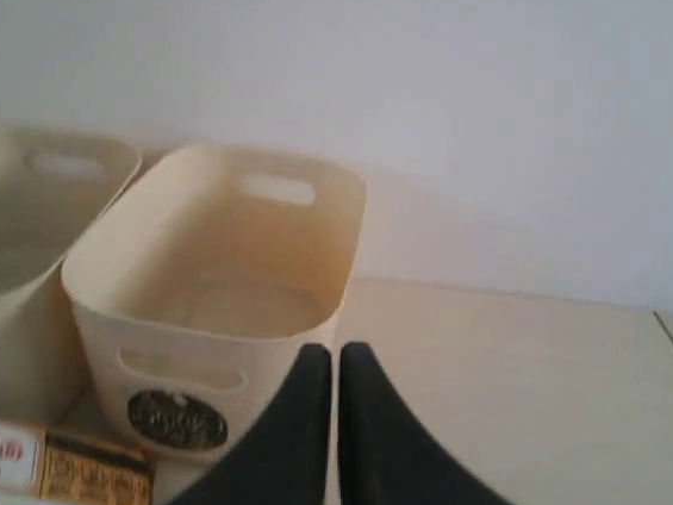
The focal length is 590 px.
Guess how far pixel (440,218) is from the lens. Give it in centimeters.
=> About 57.5 centimeters.
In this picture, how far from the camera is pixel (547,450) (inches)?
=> The camera is 18.7 inches from pixel (547,450).
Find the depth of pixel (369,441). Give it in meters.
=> That's 0.081 meters.
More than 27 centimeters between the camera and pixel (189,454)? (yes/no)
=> Yes.
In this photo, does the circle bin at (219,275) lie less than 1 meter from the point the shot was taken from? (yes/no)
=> Yes.
